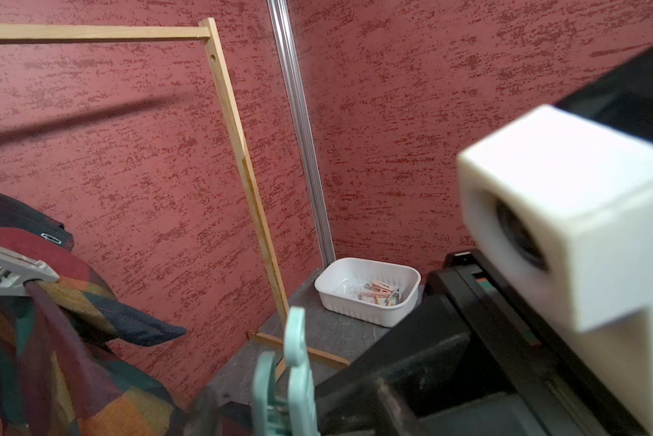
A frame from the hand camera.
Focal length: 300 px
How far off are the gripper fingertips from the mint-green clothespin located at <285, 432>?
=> 1.4 cm.
